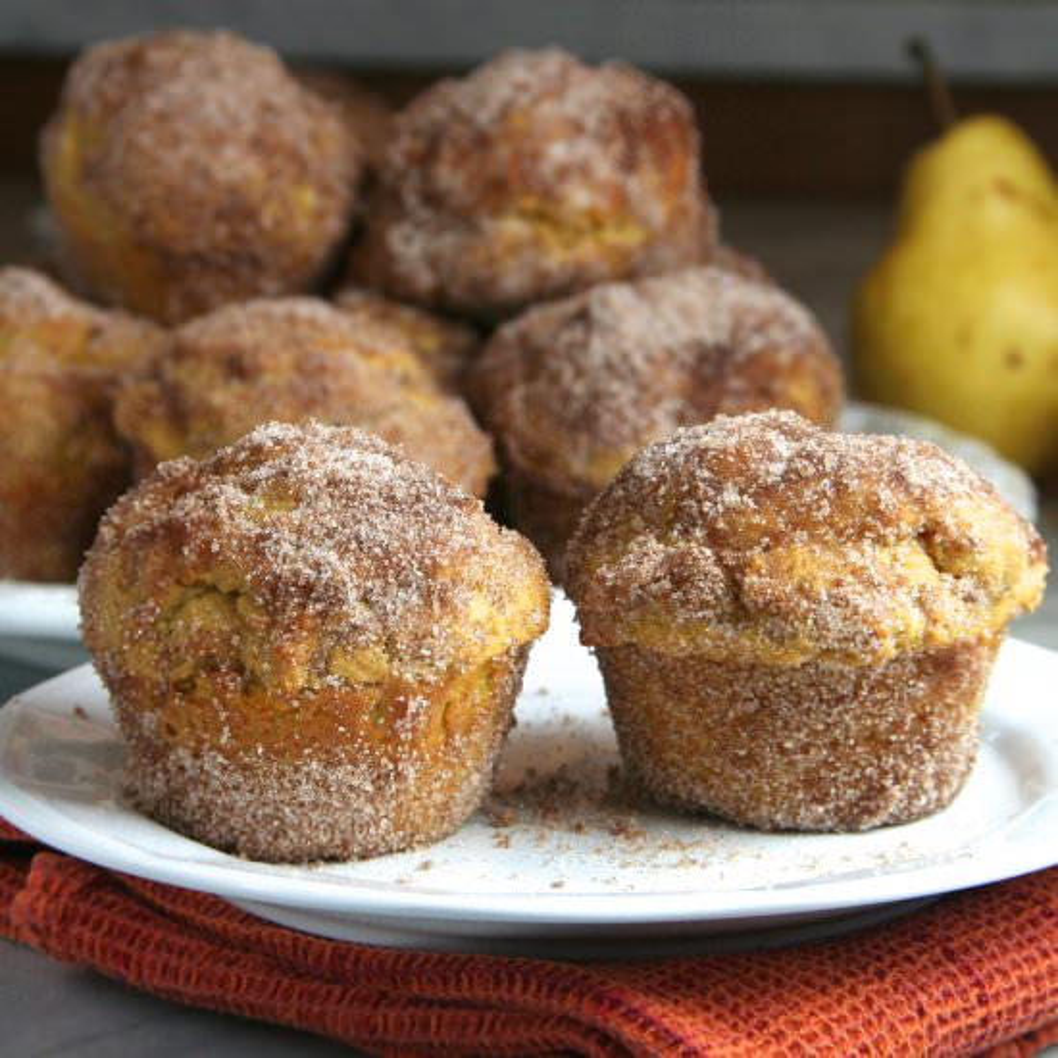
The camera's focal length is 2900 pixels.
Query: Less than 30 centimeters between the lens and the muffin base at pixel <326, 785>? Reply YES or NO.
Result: NO
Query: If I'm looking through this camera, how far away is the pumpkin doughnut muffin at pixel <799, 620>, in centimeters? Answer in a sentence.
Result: It's about 43.3 centimeters away.
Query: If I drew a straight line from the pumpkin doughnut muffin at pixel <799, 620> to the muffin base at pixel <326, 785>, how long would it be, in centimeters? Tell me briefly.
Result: Roughly 7.5 centimeters in a straight line.
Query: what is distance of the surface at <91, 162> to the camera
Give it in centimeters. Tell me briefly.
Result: Looks like 64.9 centimeters.
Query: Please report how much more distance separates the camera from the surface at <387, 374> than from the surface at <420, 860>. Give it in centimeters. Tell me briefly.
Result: About 15.7 centimeters further away.
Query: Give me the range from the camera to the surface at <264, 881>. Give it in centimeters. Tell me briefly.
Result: 40.9 centimeters.
